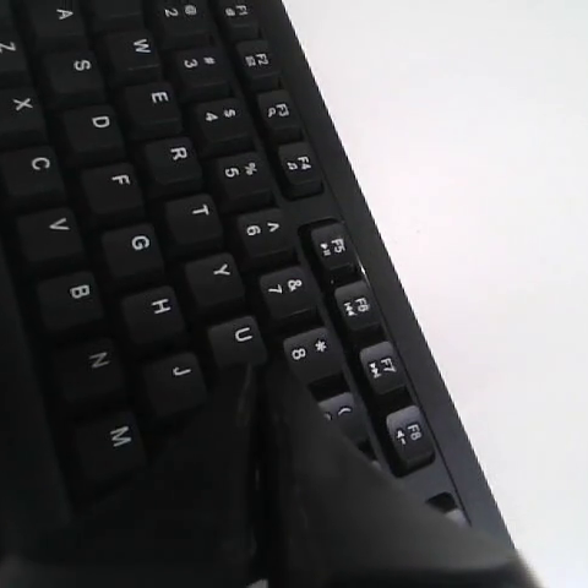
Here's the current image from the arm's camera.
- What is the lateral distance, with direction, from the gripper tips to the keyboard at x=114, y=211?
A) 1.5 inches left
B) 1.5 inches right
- A
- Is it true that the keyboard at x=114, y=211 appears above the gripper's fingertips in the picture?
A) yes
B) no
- A
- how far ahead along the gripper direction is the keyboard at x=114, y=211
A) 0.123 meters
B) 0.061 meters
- B
